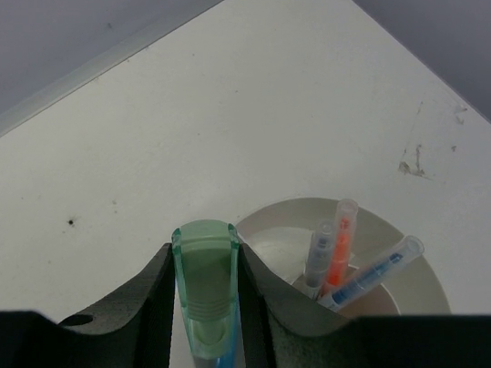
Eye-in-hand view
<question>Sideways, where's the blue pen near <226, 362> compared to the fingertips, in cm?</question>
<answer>1.0 centimeters right</answer>
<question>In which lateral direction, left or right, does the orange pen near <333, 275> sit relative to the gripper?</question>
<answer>right</answer>
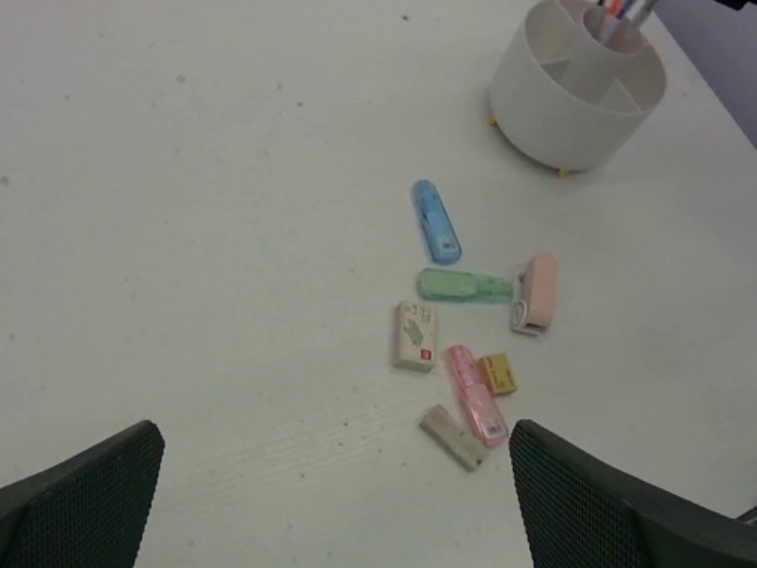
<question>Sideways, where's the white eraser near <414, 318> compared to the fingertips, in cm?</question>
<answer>5.2 centimeters right</answer>
